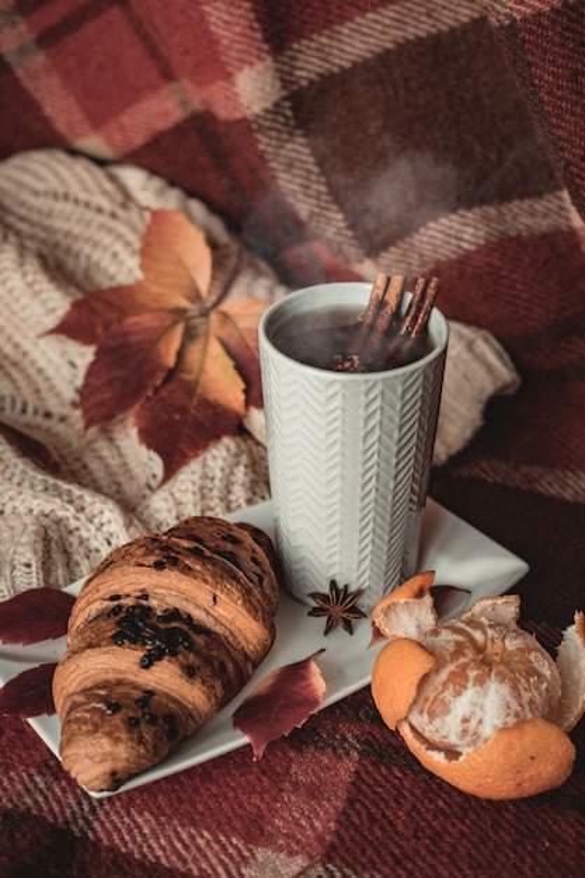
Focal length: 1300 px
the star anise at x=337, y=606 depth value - 22.6 inches
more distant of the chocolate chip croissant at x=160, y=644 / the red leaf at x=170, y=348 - The red leaf
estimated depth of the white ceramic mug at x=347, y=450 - 21.2 inches
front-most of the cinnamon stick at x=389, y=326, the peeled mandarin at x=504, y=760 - The peeled mandarin
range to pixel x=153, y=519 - 26.0 inches
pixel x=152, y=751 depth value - 19.3 inches
